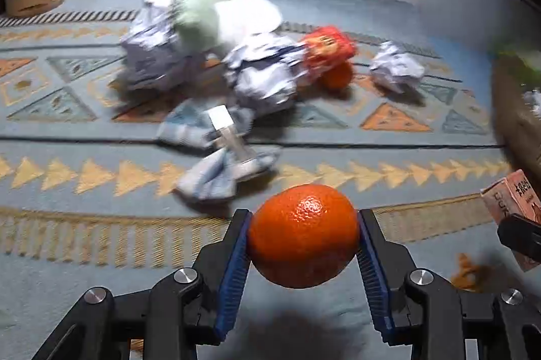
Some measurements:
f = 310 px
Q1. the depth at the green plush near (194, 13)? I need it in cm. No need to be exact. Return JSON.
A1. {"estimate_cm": 18}

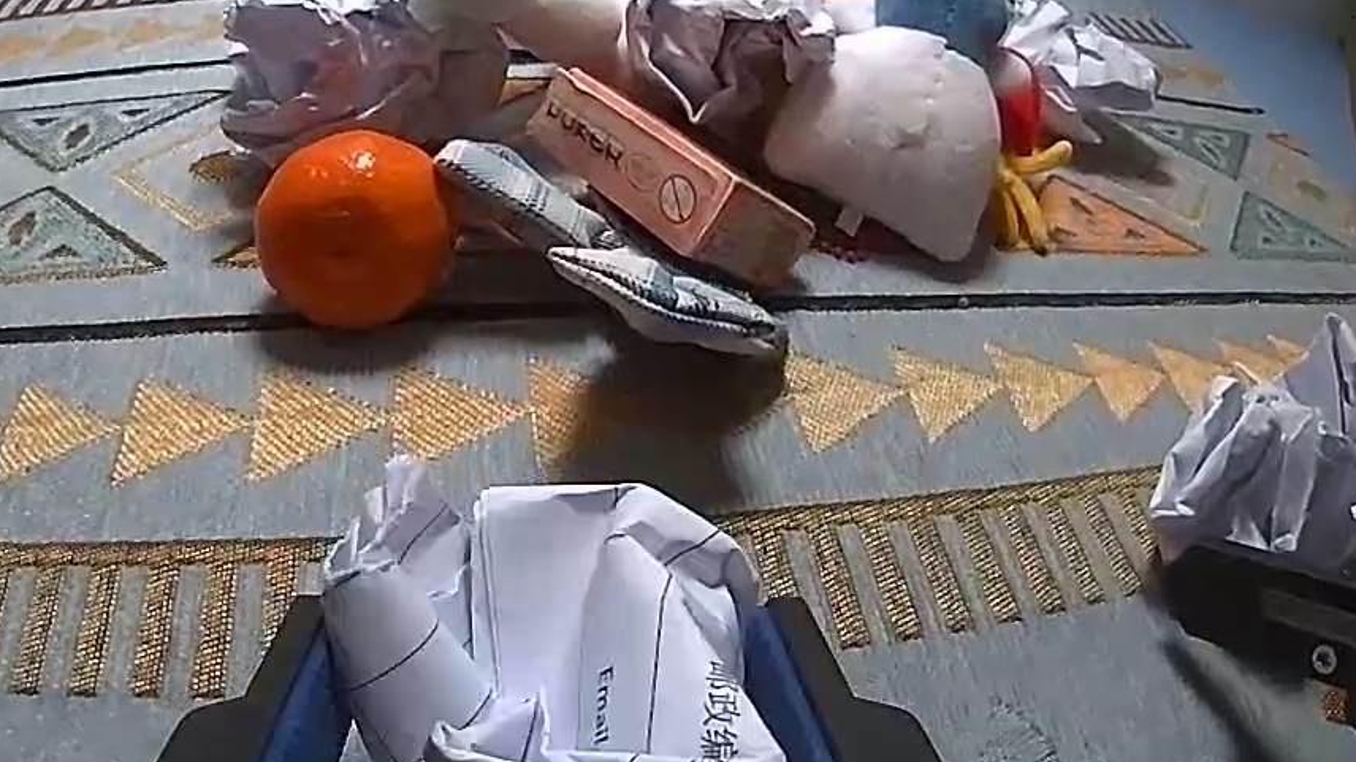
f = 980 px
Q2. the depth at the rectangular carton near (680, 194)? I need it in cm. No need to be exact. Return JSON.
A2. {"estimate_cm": 19}

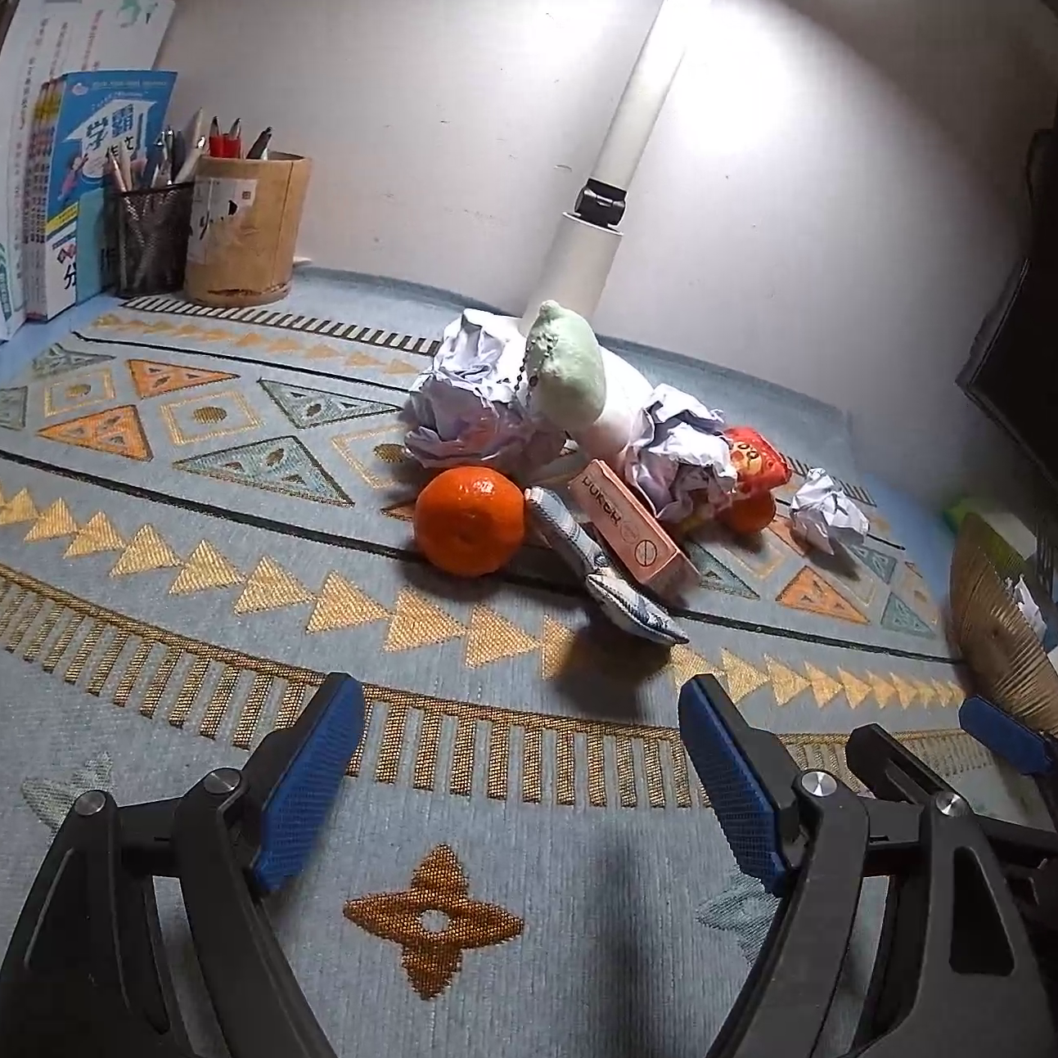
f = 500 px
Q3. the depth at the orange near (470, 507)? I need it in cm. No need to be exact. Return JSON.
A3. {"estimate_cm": 17}

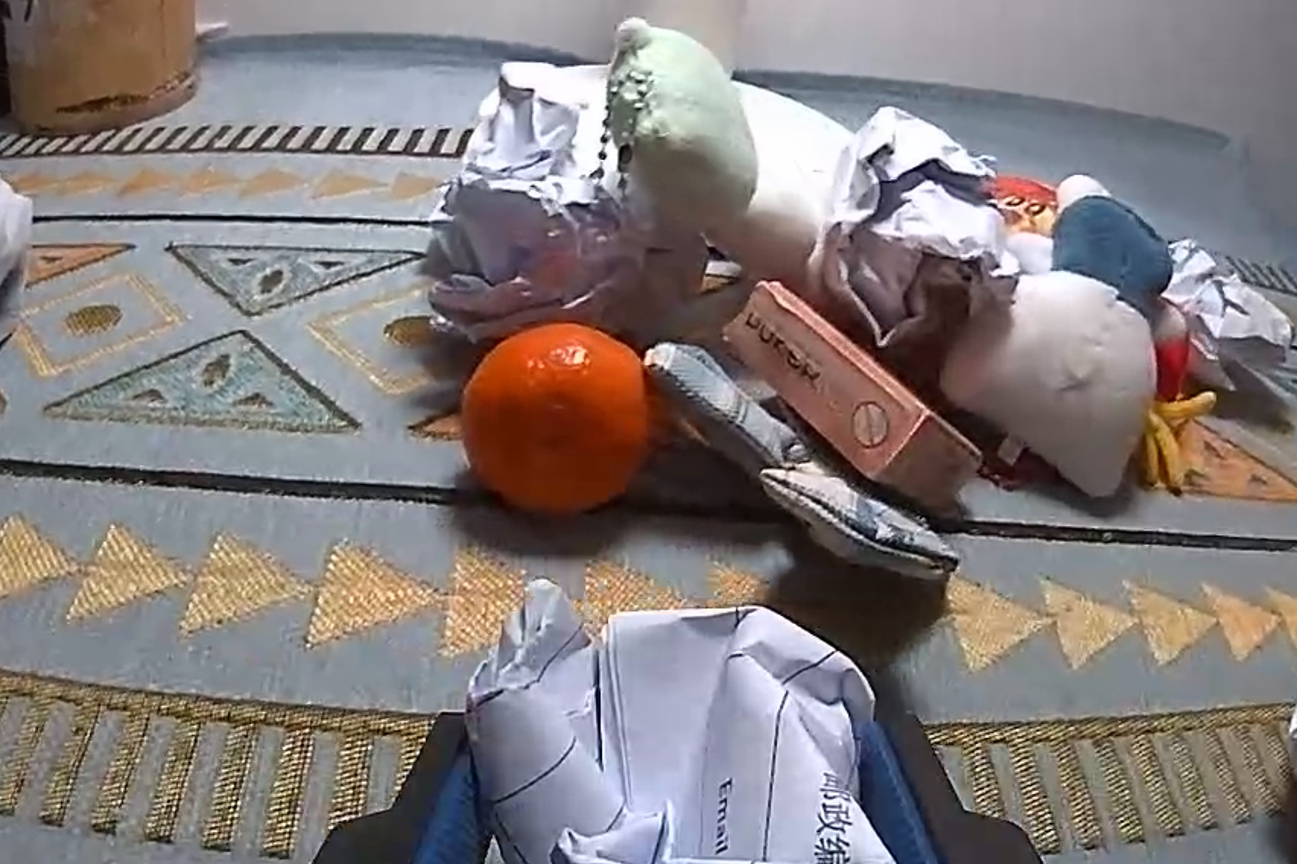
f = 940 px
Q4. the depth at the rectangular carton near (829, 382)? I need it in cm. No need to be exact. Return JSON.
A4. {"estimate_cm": 20}

